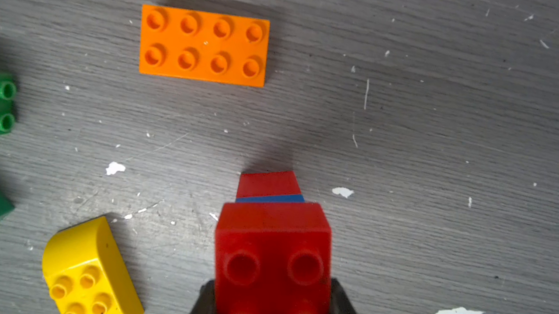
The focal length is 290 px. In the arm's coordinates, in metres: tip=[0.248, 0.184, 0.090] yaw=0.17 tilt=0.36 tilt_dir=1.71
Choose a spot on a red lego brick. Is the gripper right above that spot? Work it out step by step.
Red lego brick: at (271, 239)
Spot straight below the gripper: (277, 294)
Error right in the picture ≈ -0.003 m
Error up in the picture ≈ 0.027 m
Picture right, in the arm's axes = (cos(yaw), sin(yaw)) = (cos(0.17), sin(0.17)) = (0.986, 0.169)
Picture up, in the arm's axes = (-sin(yaw), cos(yaw)) = (-0.169, 0.986)
Move = error right × picture right + error up × picture up = -0.003 × (0.986, 0.169) + 0.027 × (-0.169, 0.986) = (-0.008, 0.026) m
Goal = tip + move = (0.248, 0.184) + (-0.008, 0.026) = (0.240, 0.210) m
Distance to move = √((-0.008)² + 0.026²) = 0.027 m
Lined up (within 0.02 m)? 0.027 ≥ 0.02, so no
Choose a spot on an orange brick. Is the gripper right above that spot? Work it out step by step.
Orange brick: at (196, 44)
Spot straight below the gripper: (277, 294)
Error right in the picture ≈ -0.040 m
Error up in the picture ≈ 0.082 m
Picture right, in the arm's axes = (cos(yaw), sin(yaw)) = (cos(0.17), sin(0.17)) = (0.986, 0.169)
Picture up, in the arm's axes = (-sin(yaw), cos(yaw)) = (-0.169, 0.986)
Move = error right × picture right + error up × picture up = -0.040 × (0.986, 0.169) + 0.082 × (-0.169, 0.986) = (-0.053, 0.074) m
Goal = tip + move = (0.248, 0.184) + (-0.053, 0.074) = (0.195, 0.258) m
Distance to move = √((-0.053)² + 0.074²) = 0.091 m
Lined up (within 0.02 m)? 0.091 ≥ 0.02, so no
